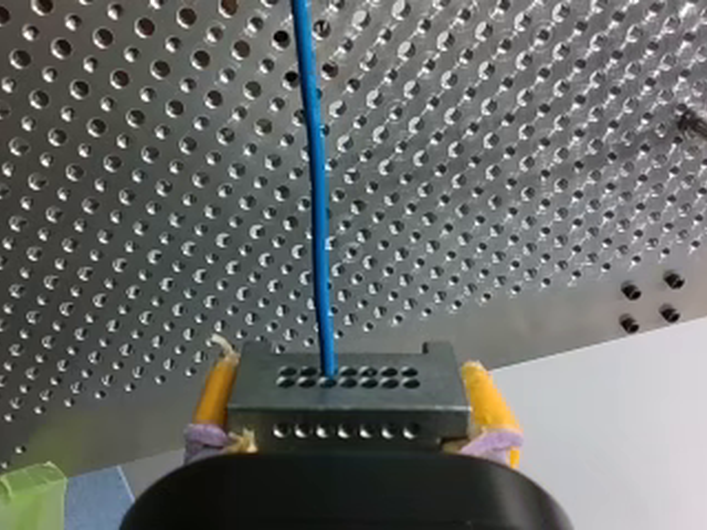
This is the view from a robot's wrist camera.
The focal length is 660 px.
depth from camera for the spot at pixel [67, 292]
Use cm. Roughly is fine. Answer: 38
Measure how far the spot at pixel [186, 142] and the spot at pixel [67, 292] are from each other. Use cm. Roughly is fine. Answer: 12
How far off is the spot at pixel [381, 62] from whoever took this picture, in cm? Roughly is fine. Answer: 34
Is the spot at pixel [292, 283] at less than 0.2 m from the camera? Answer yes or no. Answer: No
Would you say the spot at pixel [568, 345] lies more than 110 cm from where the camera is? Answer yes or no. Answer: No
